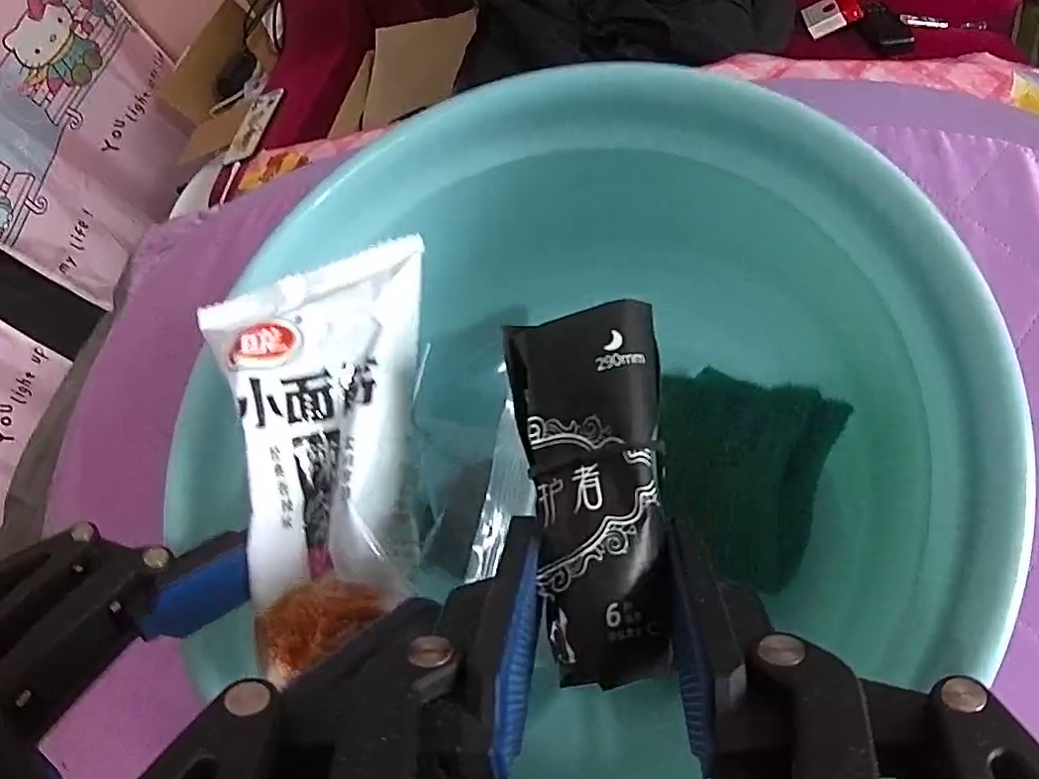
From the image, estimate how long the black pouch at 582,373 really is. Approximately 75mm
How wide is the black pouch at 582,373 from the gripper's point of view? Approximately 24mm
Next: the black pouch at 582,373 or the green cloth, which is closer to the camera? The black pouch
